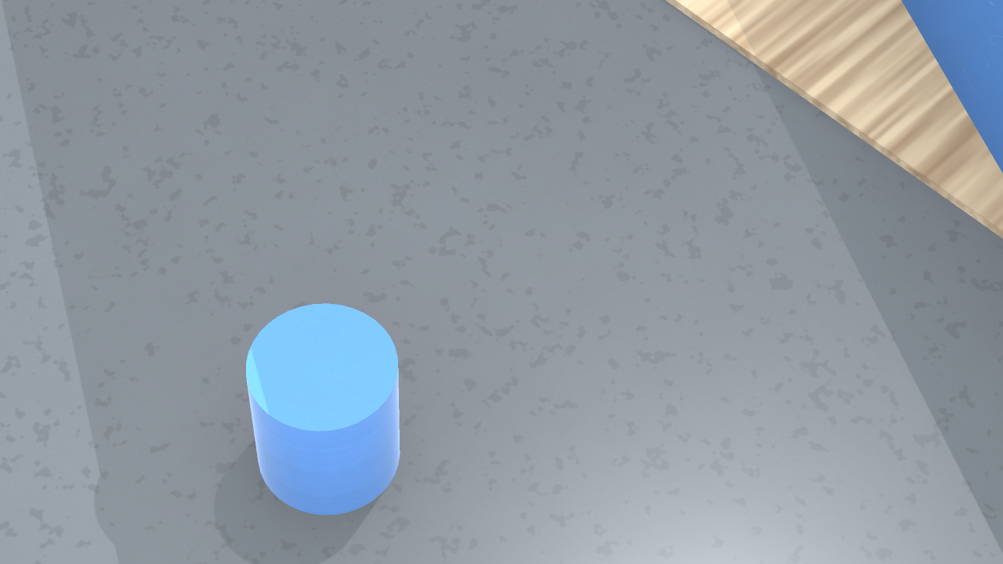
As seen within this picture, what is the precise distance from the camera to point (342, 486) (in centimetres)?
30.4

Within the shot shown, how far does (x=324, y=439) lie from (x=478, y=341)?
5.0cm

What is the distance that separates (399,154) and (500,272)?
3.4 cm

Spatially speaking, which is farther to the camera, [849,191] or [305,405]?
[849,191]

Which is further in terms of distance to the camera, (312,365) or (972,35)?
(972,35)

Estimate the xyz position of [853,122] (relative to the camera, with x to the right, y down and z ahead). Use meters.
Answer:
(0.069, -0.031, 0.364)

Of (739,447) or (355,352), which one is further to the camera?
(739,447)

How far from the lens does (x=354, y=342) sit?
299 millimetres

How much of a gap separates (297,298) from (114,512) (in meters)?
0.052

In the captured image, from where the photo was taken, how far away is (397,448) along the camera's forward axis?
1.026 ft

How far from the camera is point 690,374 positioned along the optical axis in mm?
330

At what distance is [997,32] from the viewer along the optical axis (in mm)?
347

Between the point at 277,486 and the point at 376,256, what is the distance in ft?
0.174

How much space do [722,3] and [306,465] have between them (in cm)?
14.2

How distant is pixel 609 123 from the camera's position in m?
0.364

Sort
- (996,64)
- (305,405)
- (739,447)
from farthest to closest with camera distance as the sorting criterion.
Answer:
(996,64), (739,447), (305,405)

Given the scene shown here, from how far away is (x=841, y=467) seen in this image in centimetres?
32.0

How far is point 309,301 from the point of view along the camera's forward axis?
0.337m

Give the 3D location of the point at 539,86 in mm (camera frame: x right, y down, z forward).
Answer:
(8, -39, 369)

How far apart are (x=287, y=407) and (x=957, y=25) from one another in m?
0.157

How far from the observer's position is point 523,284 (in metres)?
0.340

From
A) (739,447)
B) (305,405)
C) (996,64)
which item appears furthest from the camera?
(996,64)

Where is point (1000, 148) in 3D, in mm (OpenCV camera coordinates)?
(95, -26, 356)
